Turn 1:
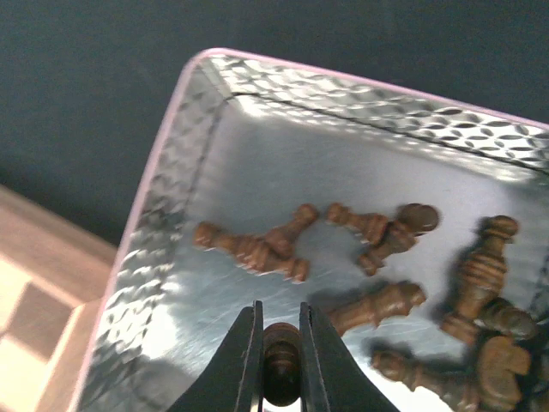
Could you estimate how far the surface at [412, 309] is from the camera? 157 mm
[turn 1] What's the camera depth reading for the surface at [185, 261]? 178 mm
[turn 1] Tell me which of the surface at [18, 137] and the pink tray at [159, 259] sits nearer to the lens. the pink tray at [159, 259]
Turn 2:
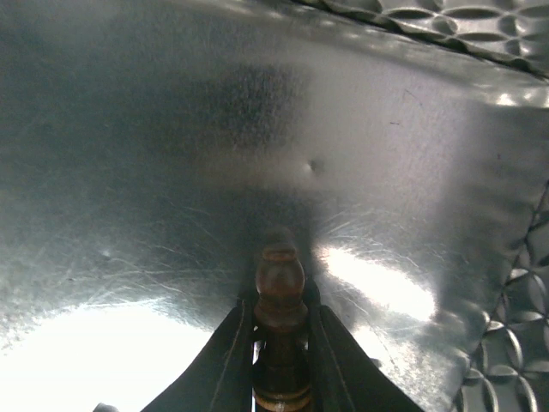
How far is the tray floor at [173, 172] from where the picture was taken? 87 mm
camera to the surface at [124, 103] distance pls 82 mm
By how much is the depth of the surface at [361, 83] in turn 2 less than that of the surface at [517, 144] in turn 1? 51 mm
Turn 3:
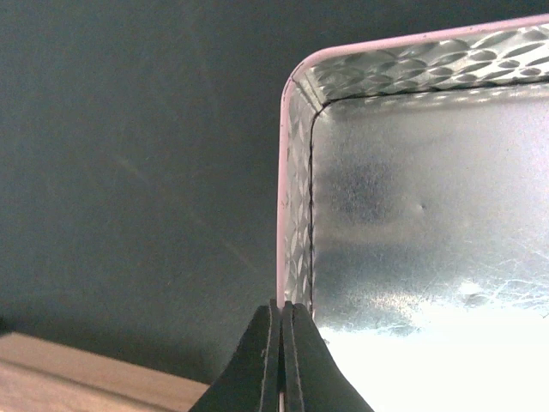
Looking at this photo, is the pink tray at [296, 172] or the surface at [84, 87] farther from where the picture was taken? the surface at [84, 87]
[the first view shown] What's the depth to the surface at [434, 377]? 143 mm
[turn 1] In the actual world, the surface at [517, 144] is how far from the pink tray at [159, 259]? 166 mm
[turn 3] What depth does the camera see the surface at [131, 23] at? 163 mm
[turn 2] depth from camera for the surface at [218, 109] 84 mm
